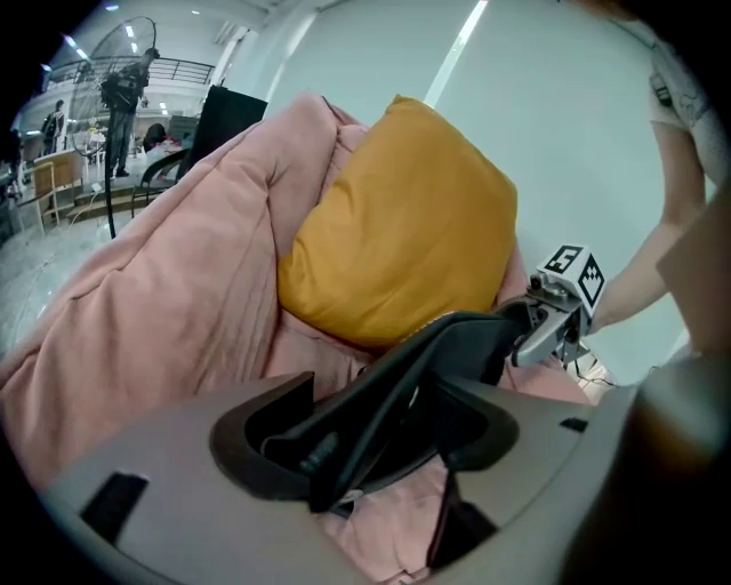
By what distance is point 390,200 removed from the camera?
0.23 m

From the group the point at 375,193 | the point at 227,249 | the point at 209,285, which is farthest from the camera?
the point at 375,193

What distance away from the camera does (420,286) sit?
25.2cm

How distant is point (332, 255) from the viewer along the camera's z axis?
0.776 ft

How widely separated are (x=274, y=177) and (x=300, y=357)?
0.910 ft

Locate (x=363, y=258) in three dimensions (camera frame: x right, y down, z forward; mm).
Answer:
(-5, -45, 236)

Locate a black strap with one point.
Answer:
(422,366)

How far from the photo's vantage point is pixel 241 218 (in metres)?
0.16

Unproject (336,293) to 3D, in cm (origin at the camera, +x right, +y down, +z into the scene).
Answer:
(-4.5, 0.3, 24.4)

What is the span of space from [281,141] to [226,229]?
187 millimetres

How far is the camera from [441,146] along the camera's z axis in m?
0.24

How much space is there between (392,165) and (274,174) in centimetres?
18.0

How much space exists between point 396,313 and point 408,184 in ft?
0.65

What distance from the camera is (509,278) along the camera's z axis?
1.042 ft

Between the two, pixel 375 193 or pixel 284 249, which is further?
pixel 284 249

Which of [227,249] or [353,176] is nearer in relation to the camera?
[227,249]

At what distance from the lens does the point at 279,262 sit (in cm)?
25.6

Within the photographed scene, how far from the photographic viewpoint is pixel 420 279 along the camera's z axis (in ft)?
0.82
